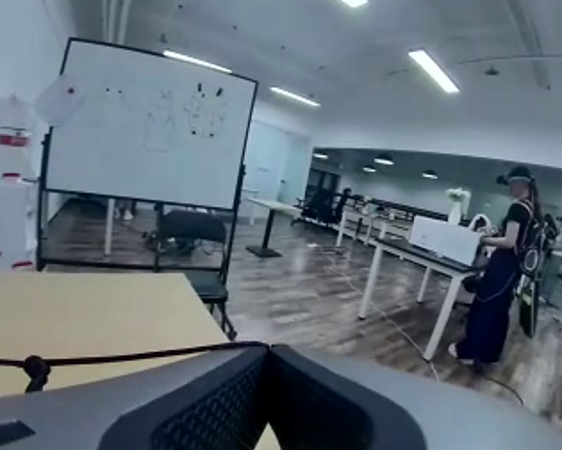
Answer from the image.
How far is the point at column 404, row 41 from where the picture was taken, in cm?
338.8 centimeters.
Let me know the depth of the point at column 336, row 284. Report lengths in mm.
3138 millimeters.
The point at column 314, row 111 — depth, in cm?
575.8 centimeters.
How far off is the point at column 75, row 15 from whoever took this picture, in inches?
79.2 inches.
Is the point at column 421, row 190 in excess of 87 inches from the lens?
Yes.
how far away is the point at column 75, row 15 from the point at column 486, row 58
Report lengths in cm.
536.5 centimeters.
